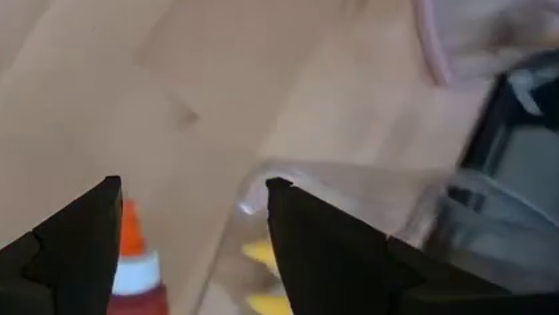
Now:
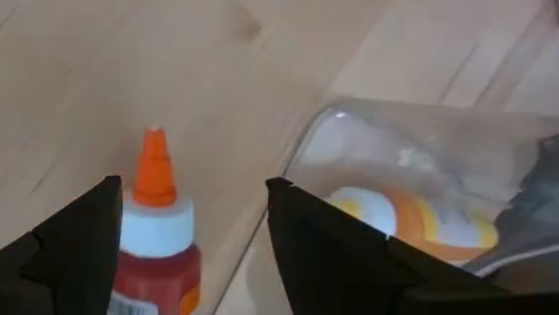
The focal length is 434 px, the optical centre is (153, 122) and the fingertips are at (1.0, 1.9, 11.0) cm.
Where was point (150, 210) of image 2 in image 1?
[123, 260]
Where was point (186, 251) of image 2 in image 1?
[155, 289]
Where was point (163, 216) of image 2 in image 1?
[135, 262]
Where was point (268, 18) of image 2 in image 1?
[203, 107]
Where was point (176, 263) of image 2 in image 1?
[149, 298]
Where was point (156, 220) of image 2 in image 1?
[130, 265]
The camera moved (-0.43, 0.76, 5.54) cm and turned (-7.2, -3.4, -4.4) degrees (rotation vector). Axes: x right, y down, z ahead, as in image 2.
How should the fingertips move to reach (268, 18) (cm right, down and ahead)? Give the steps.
Same point in image 1: (203, 107)
Lens distortion: small
Without the rotation = (203, 107) rotated by (7.2, 3.4, 4.4) degrees = (233, 57)
Shift in y = 57 - 18 = 39 px
Pixels from centre = 57 - 122 = -65 px
Depth = (focal length × move down - pixels from centre × move ahead) / shift = (434 × 0.76 - (-65) × 5.54) / 39 = (329.84 - (-360.1)) / 39 = 689.94 / 39 = 17.7 cm
Right of the camera = (x - centre x) × depth / focal length = (268 - 153) × 17.7 / 434 = 4.7 cm
Down from the camera = (y - centre y) × depth / focal length = (18 - 122) × 17.7 / 434 = -4.2 cm
Offset = (right, down, depth) - fingertips = (4.7, -4.2, 17.7) - (1.0, 1.9, 11.0) = (3.7, -6.1, 6.7) cm
If I closed now, would that point be between the fingertips? no
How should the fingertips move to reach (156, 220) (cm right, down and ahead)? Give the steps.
Same point in image 1: (130, 265)
Lens distortion: small, but the parallax is too slight for a reliable depth
Depth ≈ 13.7 cm
Right of the camera = (x - centre x) × depth / focal length = (156 - 153) × 13.7 / 434 = 0.1 cm
Down from the camera = (y - centre y) × depth / focal length = (220 - 122) × 13.7 / 434 = 3.1 cm
Offset = (right, down, depth) - fingertips = (0.1, 3.1, 13.7) - (1.0, 1.9, 11.0) = (-0.9, 1.2, 2.7) cm
If I closed now, would that point be between the fingertips? no
